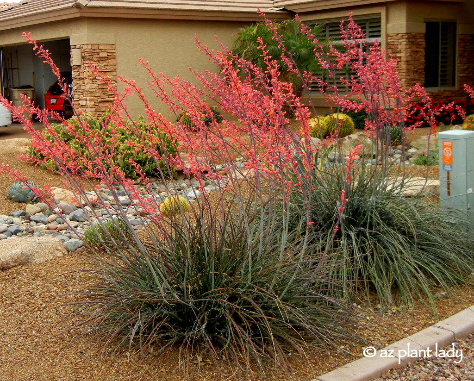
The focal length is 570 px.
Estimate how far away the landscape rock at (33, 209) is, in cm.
853.1
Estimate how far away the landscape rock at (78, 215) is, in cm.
796.1
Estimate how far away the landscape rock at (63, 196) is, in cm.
903.1
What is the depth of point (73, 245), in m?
6.070
